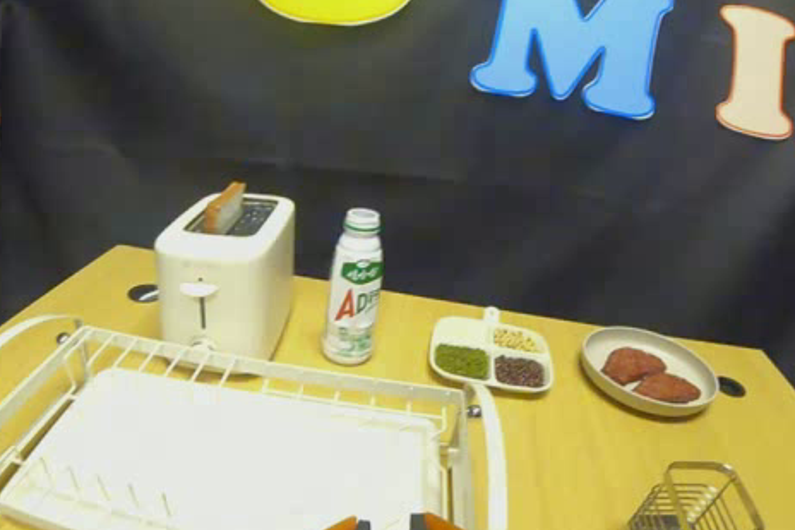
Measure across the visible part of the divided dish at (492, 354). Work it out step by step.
Actual size ≈ 16.2 cm
Opposite edges: (433, 335), (552, 365)
Apparent size = √((552 − 433)² + (365 − 335)²) = 123 px
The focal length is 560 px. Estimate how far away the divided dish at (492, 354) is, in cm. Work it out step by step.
Distance = focal length × actual size ÷ apparent size = 560 × 16.2 ÷ 123 = 73.8 cm
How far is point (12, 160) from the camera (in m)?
0.85
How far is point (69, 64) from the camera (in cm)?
79.2
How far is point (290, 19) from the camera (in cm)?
79.4
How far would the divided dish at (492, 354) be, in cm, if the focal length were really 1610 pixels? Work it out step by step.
Distance = focal length × actual size ÷ apparent size = 1610 × 16.2 ÷ 123 = 212.0 cm
